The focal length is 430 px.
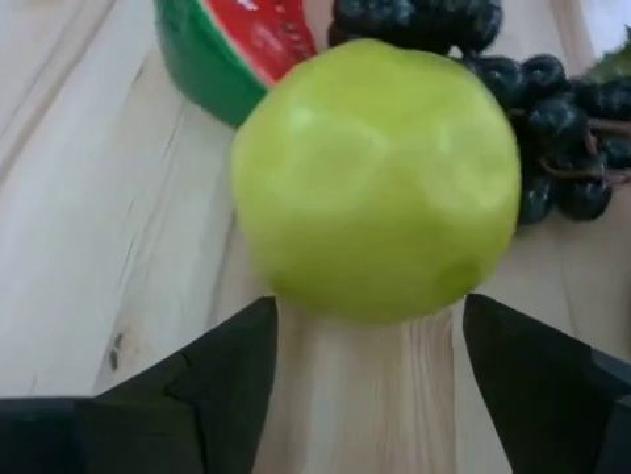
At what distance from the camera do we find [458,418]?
124 millimetres

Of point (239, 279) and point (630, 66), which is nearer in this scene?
point (239, 279)

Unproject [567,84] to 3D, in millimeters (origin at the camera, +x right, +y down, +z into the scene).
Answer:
(93, -56, 153)

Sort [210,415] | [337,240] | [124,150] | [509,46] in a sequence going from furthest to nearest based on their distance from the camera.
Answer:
[509,46] → [124,150] → [337,240] → [210,415]

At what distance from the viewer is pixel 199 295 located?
0.443 ft

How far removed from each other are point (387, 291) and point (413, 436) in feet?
0.178

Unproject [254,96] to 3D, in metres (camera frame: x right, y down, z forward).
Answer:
(-0.021, -0.049, 0.151)

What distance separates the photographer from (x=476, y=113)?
0.293ft

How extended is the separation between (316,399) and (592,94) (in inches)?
5.71

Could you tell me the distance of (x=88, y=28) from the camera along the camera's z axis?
0.188 metres

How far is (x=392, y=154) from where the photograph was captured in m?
0.083

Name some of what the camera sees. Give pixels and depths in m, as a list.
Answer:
- yellow-green fruit [376,178]: 0.084 m
- watermelon slice [235,48]: 0.146 m

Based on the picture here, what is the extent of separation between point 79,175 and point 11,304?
0.159ft

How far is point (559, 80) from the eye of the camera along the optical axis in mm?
148

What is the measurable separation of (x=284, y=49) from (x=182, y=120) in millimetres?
48

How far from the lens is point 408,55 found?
0.096 metres

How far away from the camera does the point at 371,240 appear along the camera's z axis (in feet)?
0.286

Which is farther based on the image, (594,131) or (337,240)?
(594,131)
